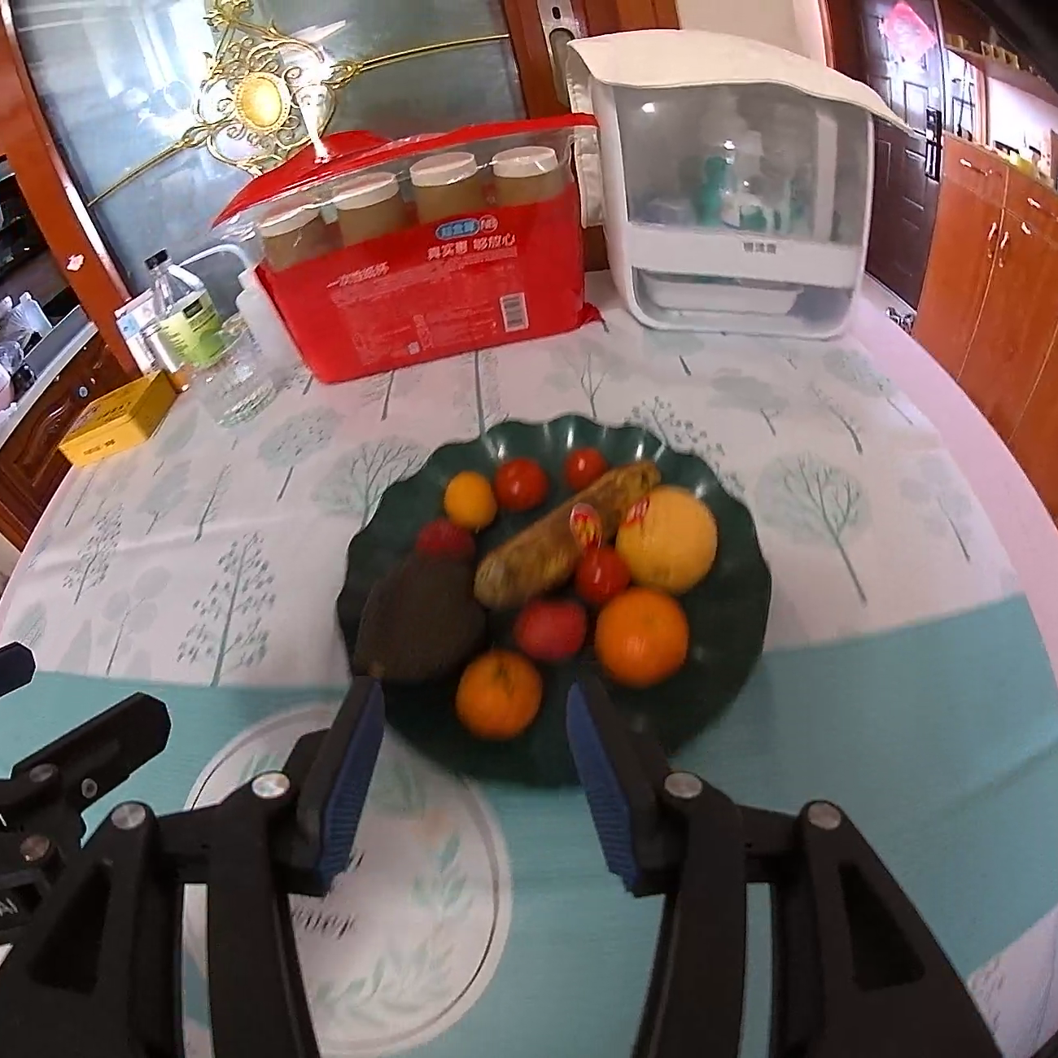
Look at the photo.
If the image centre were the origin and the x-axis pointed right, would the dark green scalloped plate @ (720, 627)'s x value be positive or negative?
positive

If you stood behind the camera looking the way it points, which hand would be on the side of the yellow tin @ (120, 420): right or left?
left

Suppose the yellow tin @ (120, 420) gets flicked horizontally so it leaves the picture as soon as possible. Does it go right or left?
left

